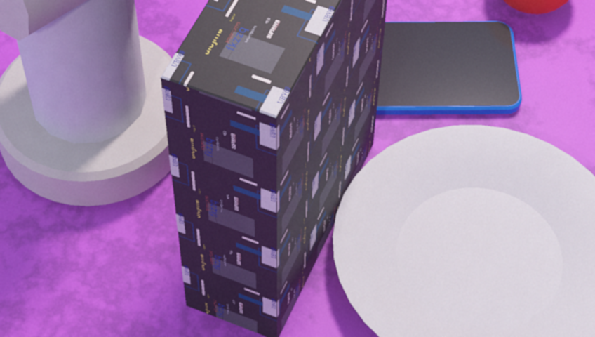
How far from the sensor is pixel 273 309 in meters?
0.78

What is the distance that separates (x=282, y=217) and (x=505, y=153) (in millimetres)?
217

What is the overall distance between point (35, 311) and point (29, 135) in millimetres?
110

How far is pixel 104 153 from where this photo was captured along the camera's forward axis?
839mm

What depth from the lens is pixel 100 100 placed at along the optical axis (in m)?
0.81

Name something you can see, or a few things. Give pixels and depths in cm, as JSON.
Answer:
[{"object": "plate", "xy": [470, 237], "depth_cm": 84.4}]

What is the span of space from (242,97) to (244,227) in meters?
0.10

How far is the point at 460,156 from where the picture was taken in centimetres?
86.9

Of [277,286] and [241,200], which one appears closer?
[241,200]

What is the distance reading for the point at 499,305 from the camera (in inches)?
32.15

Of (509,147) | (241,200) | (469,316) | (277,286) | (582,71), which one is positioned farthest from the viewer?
(582,71)

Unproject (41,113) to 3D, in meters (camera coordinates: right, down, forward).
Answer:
(-0.156, -0.034, 0.836)

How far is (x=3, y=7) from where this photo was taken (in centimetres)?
72.3

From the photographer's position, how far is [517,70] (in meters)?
0.92

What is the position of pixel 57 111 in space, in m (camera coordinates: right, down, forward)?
(-0.144, -0.034, 0.821)

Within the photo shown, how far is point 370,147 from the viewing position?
0.88m

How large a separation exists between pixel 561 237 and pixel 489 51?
150 mm

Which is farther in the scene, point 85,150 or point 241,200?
point 85,150
